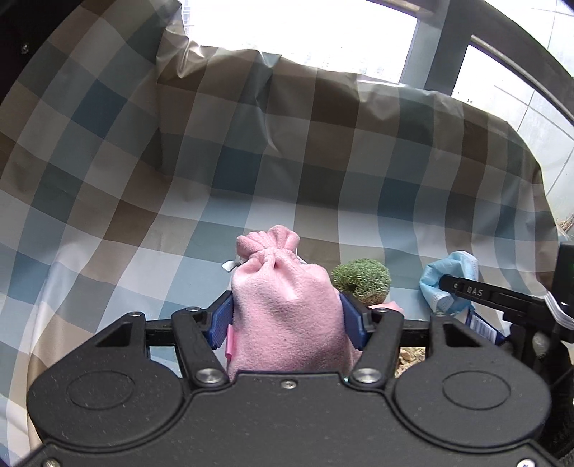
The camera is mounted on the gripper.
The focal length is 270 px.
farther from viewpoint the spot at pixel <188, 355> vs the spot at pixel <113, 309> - the spot at pixel <113, 309>
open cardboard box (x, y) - not in view
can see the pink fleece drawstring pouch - yes
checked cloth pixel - <143, 222>
